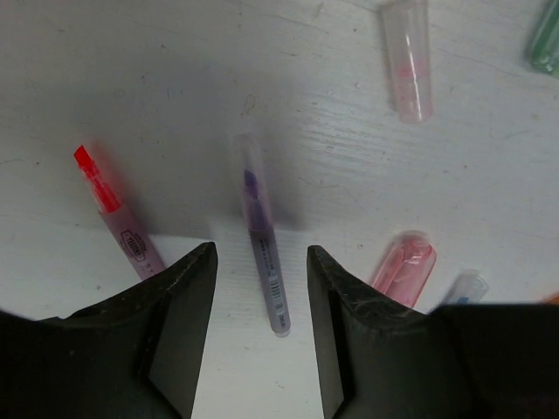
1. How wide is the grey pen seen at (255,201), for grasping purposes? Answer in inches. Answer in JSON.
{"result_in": 0.4}
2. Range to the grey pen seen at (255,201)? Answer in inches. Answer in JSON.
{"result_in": 5.8}
